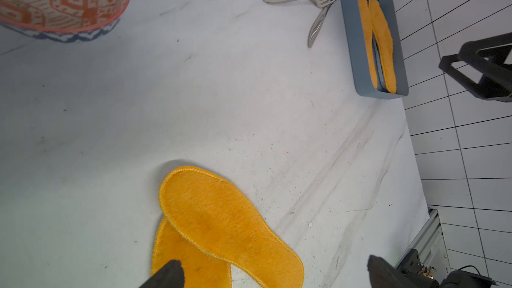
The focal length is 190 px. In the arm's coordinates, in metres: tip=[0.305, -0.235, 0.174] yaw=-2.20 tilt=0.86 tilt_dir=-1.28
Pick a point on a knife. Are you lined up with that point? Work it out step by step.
Knife: pixel (319, 22)
Where the gripper would land, going straight down: (196, 227)
Offset right in the picture ≈ 0.217 m
Offset up in the picture ≈ 0.353 m
Picture right, in the arm's axes = (cos(yaw), sin(yaw)) = (cos(-2.20), sin(-2.20)) = (-0.589, -0.808)
Picture up, in the arm's axes = (-sin(yaw), cos(yaw)) = (0.808, -0.589)
Move = offset right × picture right + offset up × picture up = 0.217 × (-0.589, -0.808) + 0.353 × (0.808, -0.589) = (0.157, -0.383) m
New position = tip + move = (0.305, -0.235) + (0.157, -0.383) = (0.462, -0.618) m
Length of the move = √(0.157² + (-0.383)²) = 0.414 m
Lined up (within 0.02 m)? 0.414 ≥ 0.02, so no
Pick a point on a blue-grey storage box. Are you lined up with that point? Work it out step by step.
Blue-grey storage box: pixel (366, 89)
Where the gripper would land, going straight down: (196, 227)
Offset right in the picture ≈ 0.334 m
Offset up in the picture ≈ 0.241 m
Picture right, in the arm's axes = (cos(yaw), sin(yaw)) = (cos(-2.20), sin(-2.20)) = (-0.589, -0.808)
Picture up, in the arm's axes = (-sin(yaw), cos(yaw)) = (0.808, -0.589)
Move = offset right × picture right + offset up × picture up = 0.334 × (-0.589, -0.808) + 0.241 × (0.808, -0.589) = (-0.002, -0.412) m
New position = tip + move = (0.305, -0.235) + (-0.002, -0.412) = (0.303, -0.647) m
Length of the move = √((-0.002)² + (-0.412)²) = 0.412 m
Lined up (within 0.02 m)? 0.412 ≥ 0.02, so no
